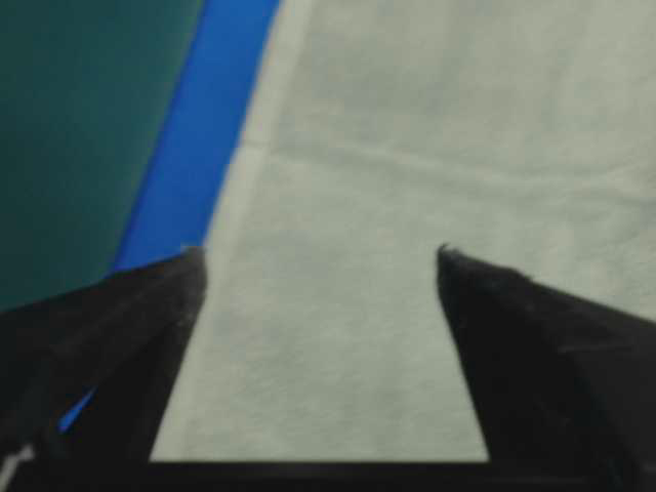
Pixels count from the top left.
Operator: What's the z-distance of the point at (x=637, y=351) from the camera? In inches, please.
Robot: 3.7 in
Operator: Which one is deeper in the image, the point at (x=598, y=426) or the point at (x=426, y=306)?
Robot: The point at (x=426, y=306)
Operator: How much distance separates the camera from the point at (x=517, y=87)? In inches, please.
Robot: 13.2 in
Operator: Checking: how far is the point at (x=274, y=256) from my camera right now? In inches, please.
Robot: 13.8 in
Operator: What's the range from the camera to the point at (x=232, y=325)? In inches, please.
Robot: 13.7 in
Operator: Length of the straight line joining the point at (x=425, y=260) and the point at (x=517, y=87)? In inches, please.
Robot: 4.0 in
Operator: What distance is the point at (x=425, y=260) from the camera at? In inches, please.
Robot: 13.0 in
